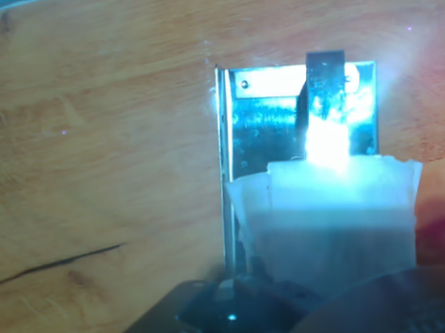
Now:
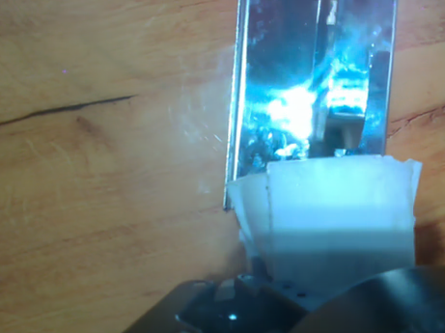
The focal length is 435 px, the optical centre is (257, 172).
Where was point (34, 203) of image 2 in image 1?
out of view
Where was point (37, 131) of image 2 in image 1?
[30, 288]
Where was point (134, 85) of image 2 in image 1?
[123, 233]
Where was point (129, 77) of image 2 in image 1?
[117, 226]
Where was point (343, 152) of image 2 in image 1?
hidden
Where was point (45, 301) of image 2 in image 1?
out of view
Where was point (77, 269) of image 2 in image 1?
out of view
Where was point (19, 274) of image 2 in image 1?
out of view
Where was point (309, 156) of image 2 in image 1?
hidden
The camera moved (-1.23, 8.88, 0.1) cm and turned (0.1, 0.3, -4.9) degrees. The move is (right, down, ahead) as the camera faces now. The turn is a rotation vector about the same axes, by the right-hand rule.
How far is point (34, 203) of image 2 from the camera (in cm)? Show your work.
Same point in image 1: out of view, so can't triangulate
Estimated depth ≈ 28.1 cm
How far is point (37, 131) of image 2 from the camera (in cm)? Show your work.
Same point in image 1: (30, 288)
Lens distortion: small
With the camera's turn undone = (30, 288) rotated by (-0.1, -0.3, 4.9) degrees = (18, 269)
Shift in y = 269 - 131 = 138 px
Pixels from centre = 269 - 172 = 97 px
Depth = (focal length · move down - pixels from centre · move ahead) / shift = (435 · 8.88 - 97 · 0.1) / 138 = (3862.8 - 9.7) / 138 = 3853.1 / 138 = 27.9 cm
